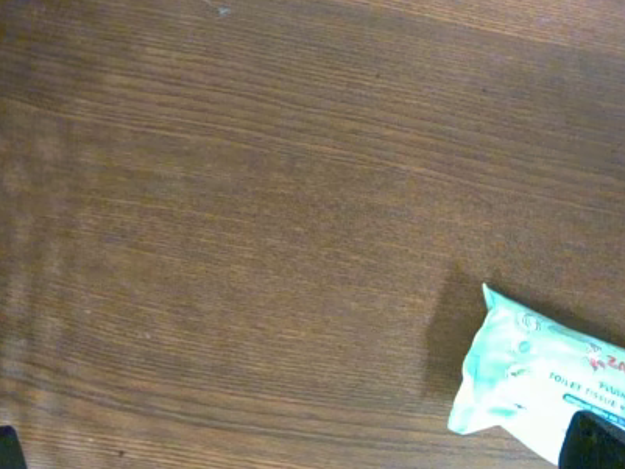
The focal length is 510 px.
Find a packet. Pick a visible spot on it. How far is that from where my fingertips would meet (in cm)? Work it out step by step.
Where the fingertips would meet: at (277, 452), depth ~ 9.5 cm
Packet: at (546, 373), depth ~ 26.5 cm
Forward = object depth - fingertip depth = 26.5 - 9.5 = 17.0 cm
Right of the fingertips ~ 14.0 cm
Down from the fingertips ~ 1.9 cm
Distance = sqrt(forward**2 + right**2 + down**2) = sqrt(17.0**2 + 14.0**2 + 1.9**2) = 22.1 cm
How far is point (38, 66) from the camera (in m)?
0.306
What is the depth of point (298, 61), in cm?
31.6
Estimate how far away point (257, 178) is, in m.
0.305
